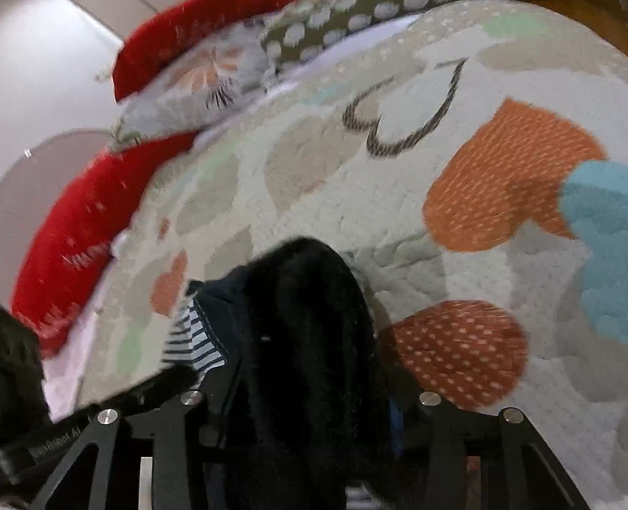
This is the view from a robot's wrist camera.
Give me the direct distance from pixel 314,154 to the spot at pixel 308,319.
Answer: 17.5 centimetres.
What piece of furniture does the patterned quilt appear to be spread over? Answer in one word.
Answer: Bed
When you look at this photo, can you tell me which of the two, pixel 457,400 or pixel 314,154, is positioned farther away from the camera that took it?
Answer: Pixel 314,154.
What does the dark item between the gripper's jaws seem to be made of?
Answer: It seems to be made of soft fabric.
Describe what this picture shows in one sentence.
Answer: A black gripper holds a bundle of dark cloth over a pale quilt with a heart pattern, with red and patterned cushions in the background.
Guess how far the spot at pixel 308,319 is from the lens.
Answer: 11.2 centimetres.
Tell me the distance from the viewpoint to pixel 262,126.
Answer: 35.6 centimetres.
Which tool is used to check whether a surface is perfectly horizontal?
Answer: A spirit level
